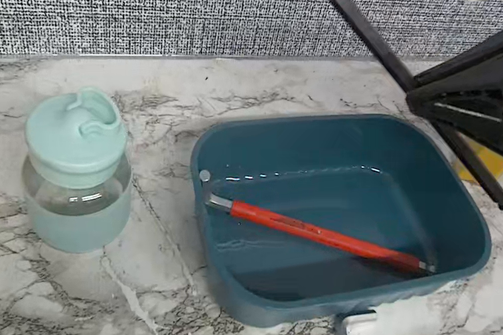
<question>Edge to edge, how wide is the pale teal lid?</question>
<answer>6.2 centimeters</answer>
